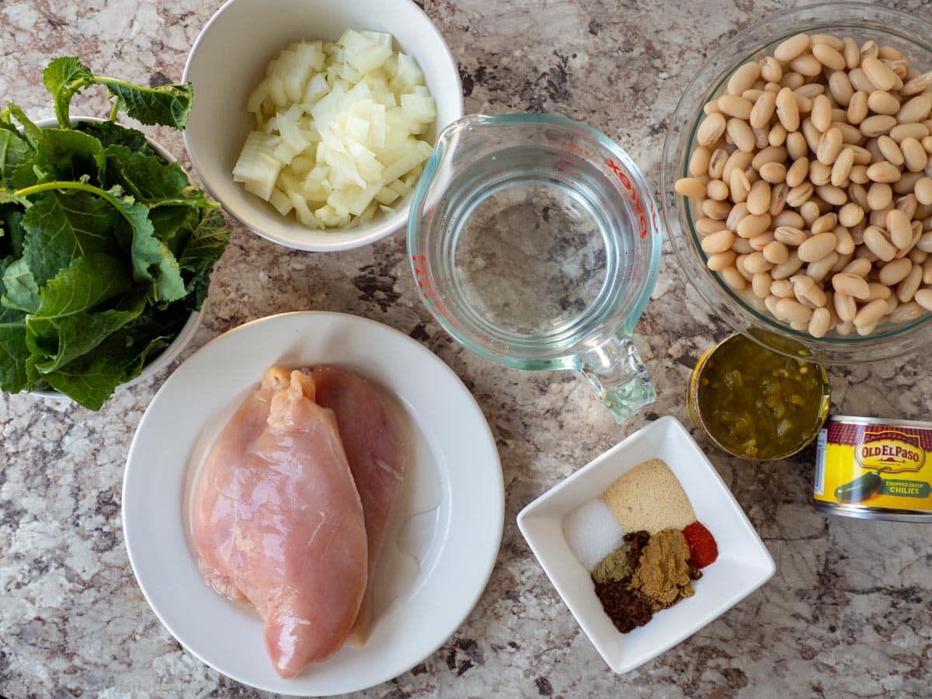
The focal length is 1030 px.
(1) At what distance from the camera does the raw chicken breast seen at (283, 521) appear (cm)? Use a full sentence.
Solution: From the viewpoint of this photo, the raw chicken breast seen at (283, 521) is 50.5 cm away.
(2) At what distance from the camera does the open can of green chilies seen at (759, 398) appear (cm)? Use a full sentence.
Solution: From the viewpoint of this photo, the open can of green chilies seen at (759, 398) is 50.4 cm away.
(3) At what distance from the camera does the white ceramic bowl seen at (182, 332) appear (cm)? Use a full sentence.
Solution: From the viewpoint of this photo, the white ceramic bowl seen at (182, 332) is 45.8 cm away.
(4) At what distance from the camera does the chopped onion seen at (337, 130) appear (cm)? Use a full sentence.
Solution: From the viewpoint of this photo, the chopped onion seen at (337, 130) is 46.1 cm away.
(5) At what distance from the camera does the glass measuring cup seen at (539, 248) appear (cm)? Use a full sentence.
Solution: From the viewpoint of this photo, the glass measuring cup seen at (539, 248) is 51.0 cm away.
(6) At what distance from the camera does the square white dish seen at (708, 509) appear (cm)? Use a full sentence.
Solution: From the viewpoint of this photo, the square white dish seen at (708, 509) is 50.7 cm away.
